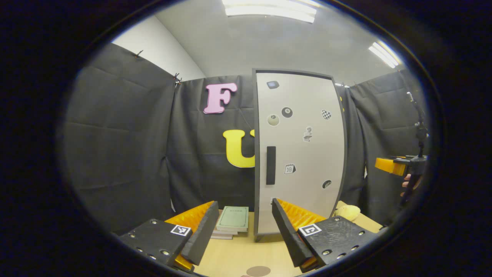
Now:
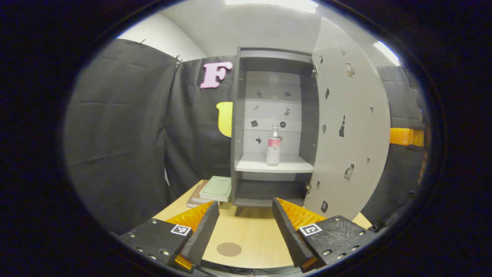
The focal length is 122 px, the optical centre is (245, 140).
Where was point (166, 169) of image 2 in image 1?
[172, 199]
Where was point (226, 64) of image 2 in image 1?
[230, 86]
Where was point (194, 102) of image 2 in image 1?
[198, 129]
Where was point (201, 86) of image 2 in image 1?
[205, 111]
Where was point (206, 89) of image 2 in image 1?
[210, 114]
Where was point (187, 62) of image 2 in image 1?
[187, 82]
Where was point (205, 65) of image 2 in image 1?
[207, 86]
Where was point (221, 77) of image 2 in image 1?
[226, 100]
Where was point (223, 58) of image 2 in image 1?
[226, 79]
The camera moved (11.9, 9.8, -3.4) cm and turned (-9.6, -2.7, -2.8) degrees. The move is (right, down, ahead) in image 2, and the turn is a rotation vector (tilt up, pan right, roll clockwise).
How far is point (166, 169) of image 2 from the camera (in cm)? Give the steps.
Same point in image 1: (172, 199)
Lens distortion: too large to triangulate
Depth: about 95.8 cm
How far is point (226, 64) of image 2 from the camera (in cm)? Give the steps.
Same point in image 1: (230, 86)
Lens distortion: too large to triangulate
Depth: about 94.5 cm
